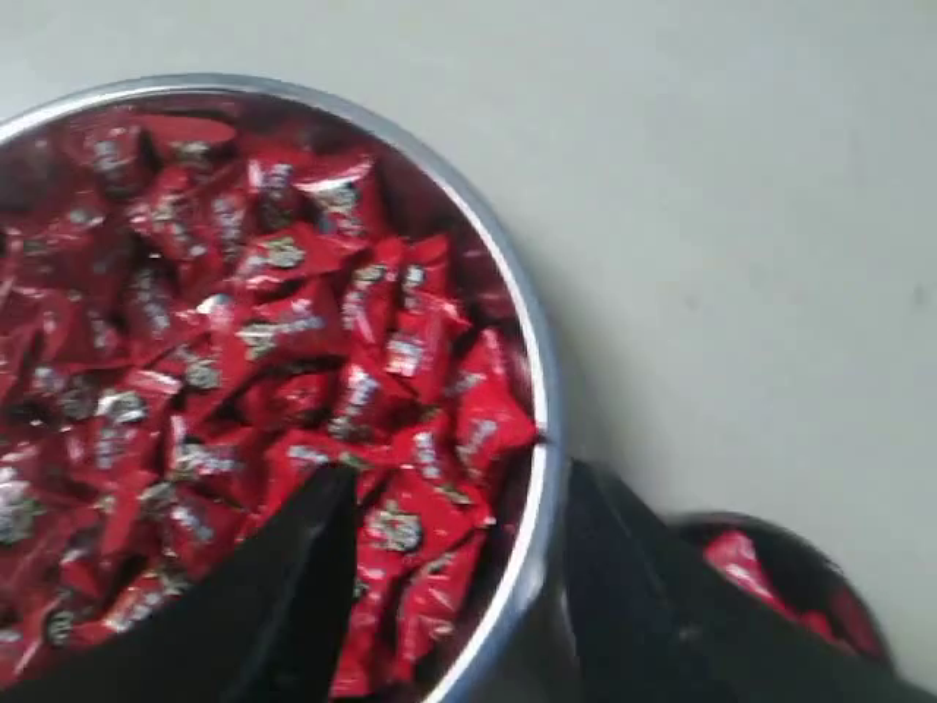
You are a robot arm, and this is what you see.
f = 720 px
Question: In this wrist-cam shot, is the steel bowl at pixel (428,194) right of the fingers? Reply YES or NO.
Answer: NO.

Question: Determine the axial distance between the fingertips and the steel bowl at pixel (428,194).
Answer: 14.4 centimeters ahead.

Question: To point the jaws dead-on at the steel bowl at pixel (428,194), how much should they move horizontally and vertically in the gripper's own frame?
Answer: The gripper should go 1.1 centimeters to the left and 2.6 centimeters up.

